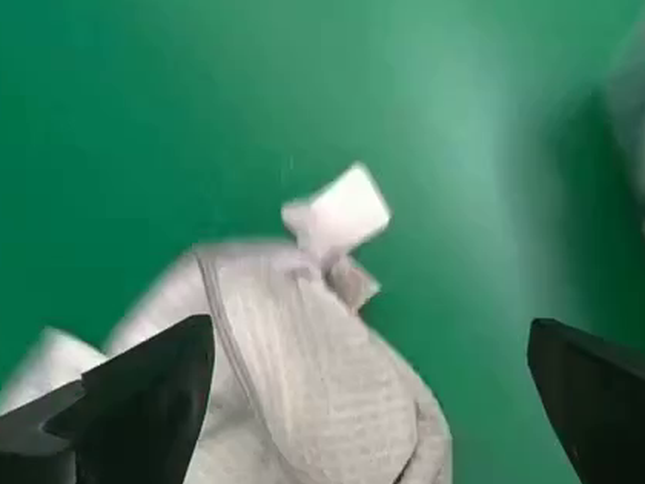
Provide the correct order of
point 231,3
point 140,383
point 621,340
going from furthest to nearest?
point 231,3 → point 621,340 → point 140,383

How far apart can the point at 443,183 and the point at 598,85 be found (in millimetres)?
90

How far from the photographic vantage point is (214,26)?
0.941ft

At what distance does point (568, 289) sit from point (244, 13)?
229 mm

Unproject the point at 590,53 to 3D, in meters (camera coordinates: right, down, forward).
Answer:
(0.134, -0.095, 0.248)

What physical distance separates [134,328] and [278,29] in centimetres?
18.3

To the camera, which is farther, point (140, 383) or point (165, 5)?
point (165, 5)

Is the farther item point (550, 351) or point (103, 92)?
point (103, 92)

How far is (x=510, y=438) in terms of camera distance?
23.8 cm

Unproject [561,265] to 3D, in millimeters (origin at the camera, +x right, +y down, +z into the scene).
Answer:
(116, 11, 241)

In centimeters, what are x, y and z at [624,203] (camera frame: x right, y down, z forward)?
(14.6, -1.9, 23.9)

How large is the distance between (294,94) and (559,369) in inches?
8.58

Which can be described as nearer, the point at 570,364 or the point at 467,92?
the point at 570,364

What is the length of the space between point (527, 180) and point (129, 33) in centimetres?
24.1

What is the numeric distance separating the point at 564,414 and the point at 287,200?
19.6 cm

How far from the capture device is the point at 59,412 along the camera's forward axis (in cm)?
6.3

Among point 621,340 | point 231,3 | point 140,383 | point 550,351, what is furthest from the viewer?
point 231,3

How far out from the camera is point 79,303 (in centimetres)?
28.3

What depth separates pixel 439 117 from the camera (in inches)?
10.17

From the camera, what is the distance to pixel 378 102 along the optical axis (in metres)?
0.265

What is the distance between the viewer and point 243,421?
9.06 inches

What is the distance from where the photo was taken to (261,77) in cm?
27.9

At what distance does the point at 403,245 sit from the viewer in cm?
25.6
